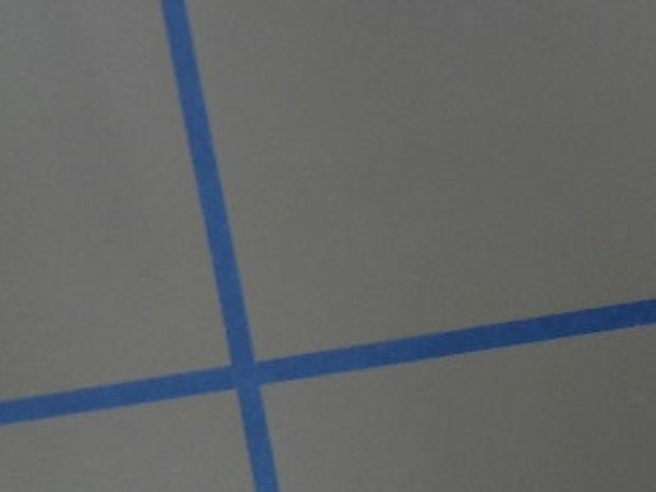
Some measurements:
> Where along the depth axis is the point at [256, 203], counting from the camera?
A: 1.334 m
B: 0.341 m
C: 0.675 m
D: 0.173 m
B
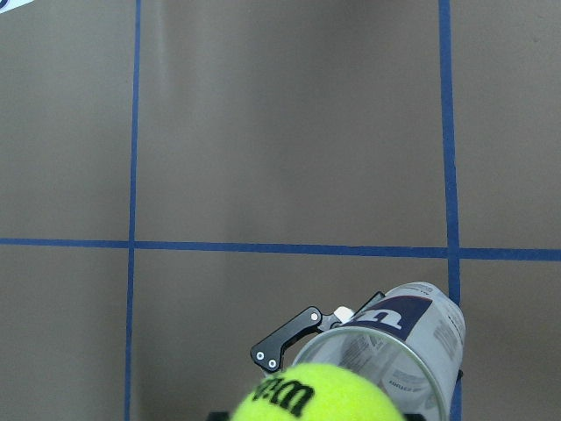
> Where along the depth axis is the point at [260, 163], counting from the camera?
A: 0.228 m
B: 1.948 m
C: 0.953 m
D: 0.467 m
D
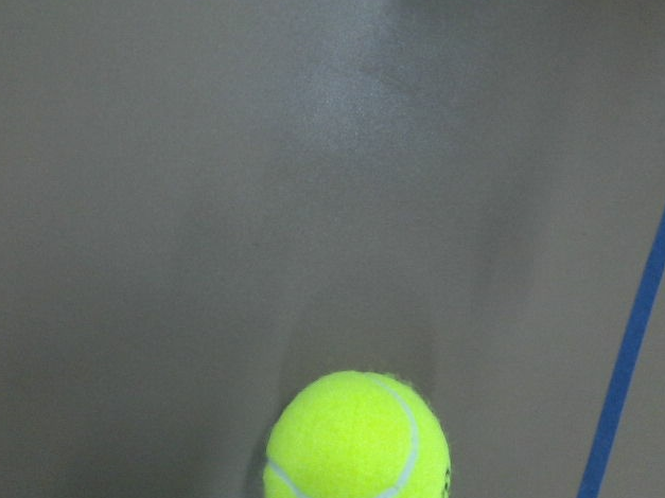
> Where along the depth axis is the point at [84, 313], counting from the camera?
A: 0.099 m
B: 0.204 m
B
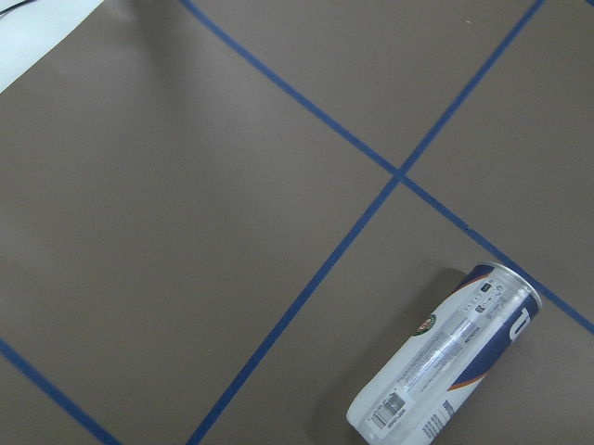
> Where along the depth axis is the point at [470, 407], counting from the camera?
A: 0.459 m
B: 0.327 m
A
